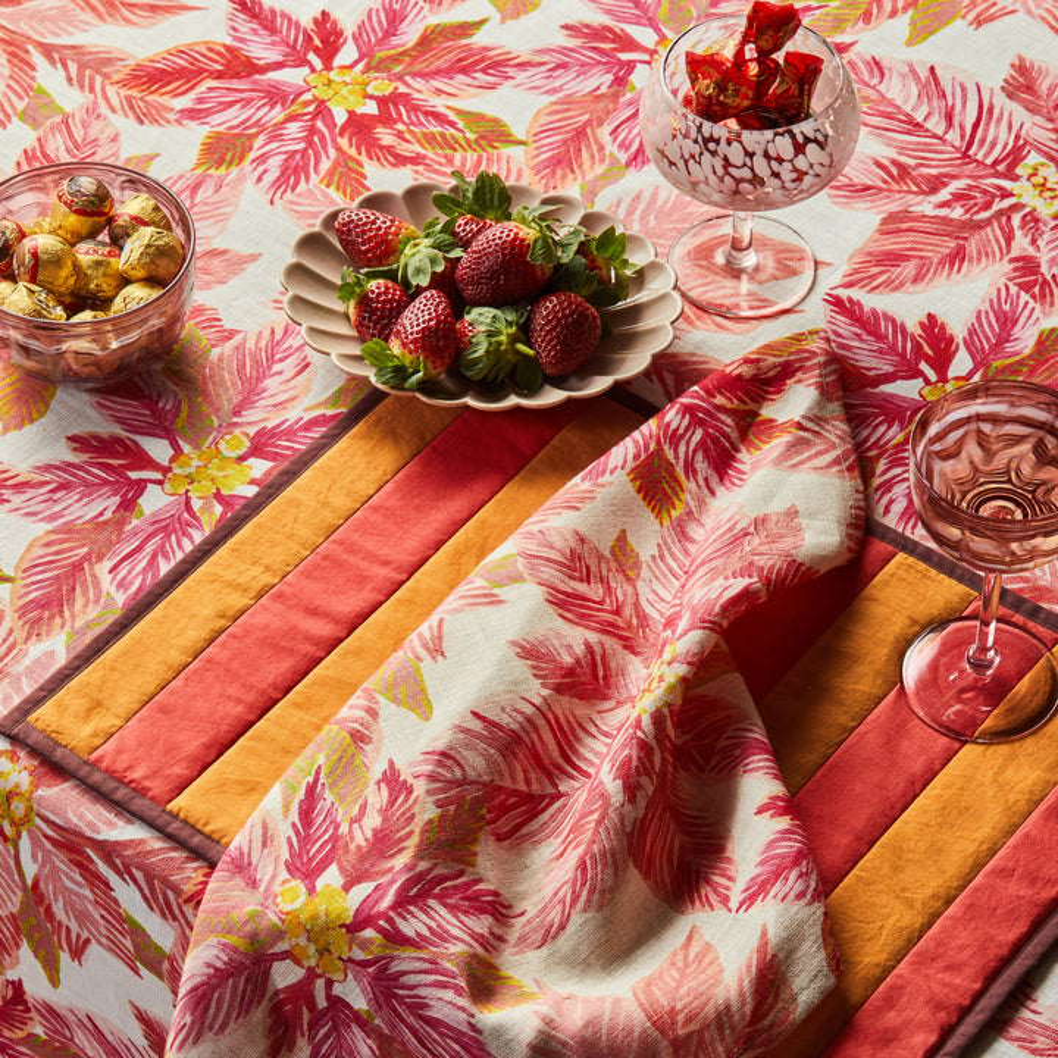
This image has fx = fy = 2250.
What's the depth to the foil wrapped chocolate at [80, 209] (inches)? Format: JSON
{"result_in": 37.9}

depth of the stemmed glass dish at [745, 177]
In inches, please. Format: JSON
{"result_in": 36.6}

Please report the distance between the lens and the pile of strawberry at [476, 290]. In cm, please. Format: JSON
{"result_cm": 93.5}

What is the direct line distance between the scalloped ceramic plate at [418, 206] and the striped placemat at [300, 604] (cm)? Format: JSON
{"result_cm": 20.8}

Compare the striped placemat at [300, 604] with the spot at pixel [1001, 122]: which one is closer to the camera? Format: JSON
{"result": "striped placemat at [300, 604]"}

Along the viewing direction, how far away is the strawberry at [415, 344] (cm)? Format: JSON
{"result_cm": 92.3}

